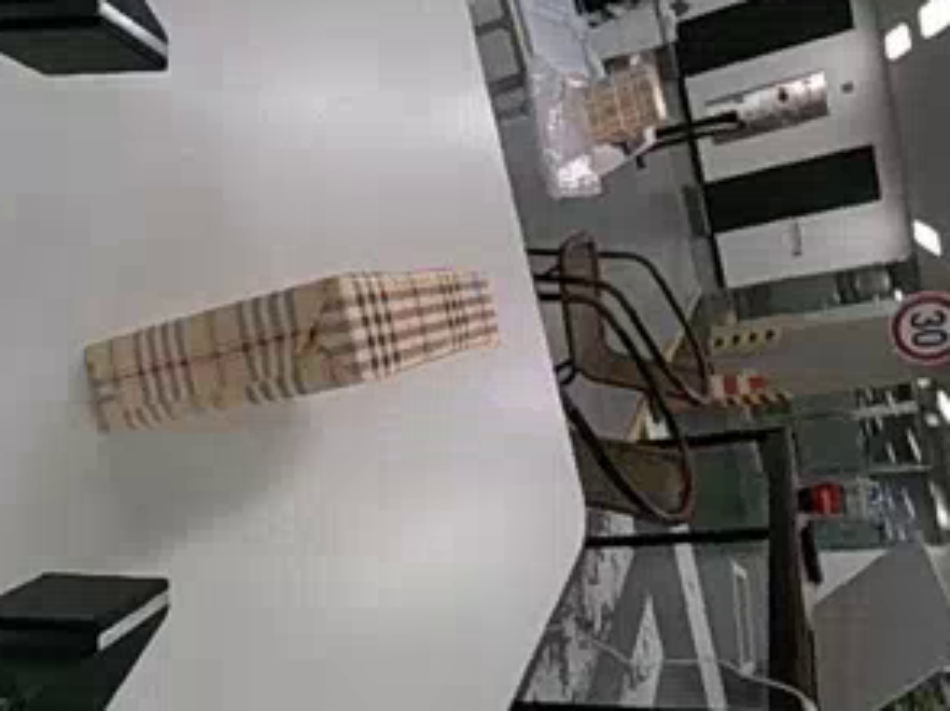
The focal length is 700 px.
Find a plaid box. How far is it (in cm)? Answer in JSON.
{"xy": [324, 334], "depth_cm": 18.6}
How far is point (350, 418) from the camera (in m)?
0.362
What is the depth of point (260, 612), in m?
0.281
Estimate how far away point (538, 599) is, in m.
0.549
